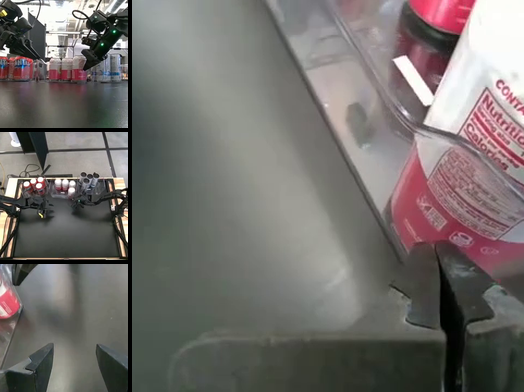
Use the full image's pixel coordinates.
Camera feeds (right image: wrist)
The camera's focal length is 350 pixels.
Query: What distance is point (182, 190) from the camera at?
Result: 18.5 centimetres
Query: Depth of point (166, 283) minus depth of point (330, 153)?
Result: -3.5 centimetres
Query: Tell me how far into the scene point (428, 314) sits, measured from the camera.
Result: 6.1 centimetres
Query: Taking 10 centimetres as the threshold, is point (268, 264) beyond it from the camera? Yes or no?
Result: Yes
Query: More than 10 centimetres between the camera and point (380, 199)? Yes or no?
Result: Yes
